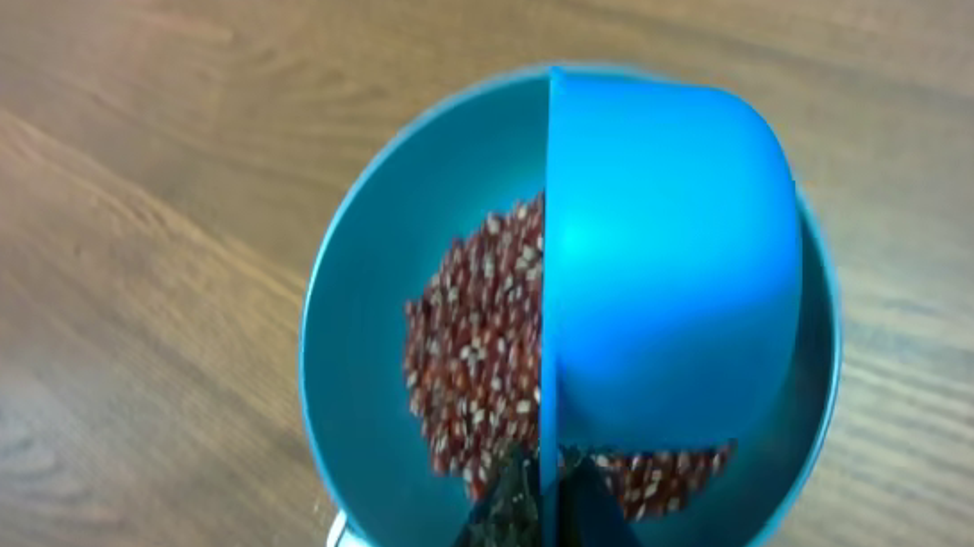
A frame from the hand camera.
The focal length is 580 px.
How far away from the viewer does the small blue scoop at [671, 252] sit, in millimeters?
approximately 96 millimeters
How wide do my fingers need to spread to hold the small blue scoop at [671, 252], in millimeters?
approximately 45 millimeters
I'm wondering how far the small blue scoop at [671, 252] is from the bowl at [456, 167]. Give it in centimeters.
approximately 14.2 centimeters
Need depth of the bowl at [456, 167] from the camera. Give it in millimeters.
approximately 220 millimeters
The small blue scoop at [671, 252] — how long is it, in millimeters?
approximately 71 millimeters
